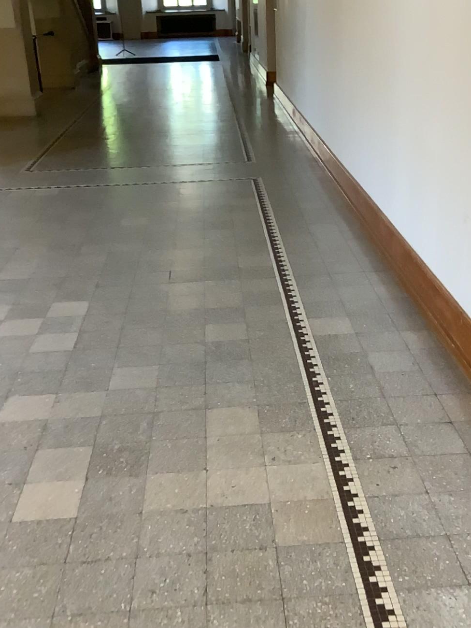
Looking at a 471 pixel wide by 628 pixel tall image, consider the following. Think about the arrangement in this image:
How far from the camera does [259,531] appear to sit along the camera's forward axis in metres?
2.35

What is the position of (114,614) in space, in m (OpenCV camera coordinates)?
(-0.31, 0.78, 2.07)

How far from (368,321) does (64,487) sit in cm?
175

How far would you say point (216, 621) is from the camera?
6.67 ft

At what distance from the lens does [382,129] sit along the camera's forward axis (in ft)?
14.6

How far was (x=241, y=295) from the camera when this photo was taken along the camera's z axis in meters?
4.09

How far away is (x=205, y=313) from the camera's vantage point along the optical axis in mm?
3882

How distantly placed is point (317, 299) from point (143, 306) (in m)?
0.90

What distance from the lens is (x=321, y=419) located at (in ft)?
9.59

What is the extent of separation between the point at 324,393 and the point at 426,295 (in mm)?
899

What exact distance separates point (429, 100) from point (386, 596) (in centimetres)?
233

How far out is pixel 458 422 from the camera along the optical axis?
286 centimetres

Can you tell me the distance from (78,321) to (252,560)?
194 cm

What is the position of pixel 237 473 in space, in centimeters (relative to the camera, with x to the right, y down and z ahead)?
(1, 53, 263)

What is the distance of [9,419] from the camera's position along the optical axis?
3.01 metres

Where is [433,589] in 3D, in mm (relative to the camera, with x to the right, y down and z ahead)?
(528, 730, 2099)

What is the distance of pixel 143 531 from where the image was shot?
237 centimetres
